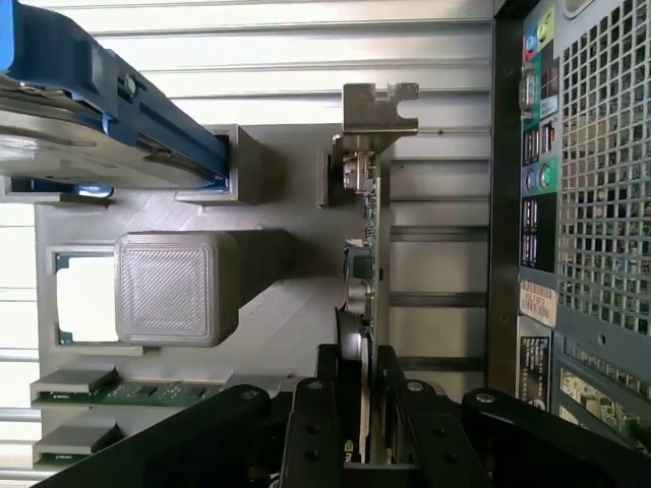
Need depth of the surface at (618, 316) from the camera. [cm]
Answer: ~13.8 cm.
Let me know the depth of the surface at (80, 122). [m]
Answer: ~0.106 m.
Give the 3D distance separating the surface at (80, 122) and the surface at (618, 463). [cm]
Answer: ~14.7 cm.
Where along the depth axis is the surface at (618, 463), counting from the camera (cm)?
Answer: ~7.6 cm.
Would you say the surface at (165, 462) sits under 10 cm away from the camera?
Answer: Yes.
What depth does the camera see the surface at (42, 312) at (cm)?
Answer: ~24.9 cm.
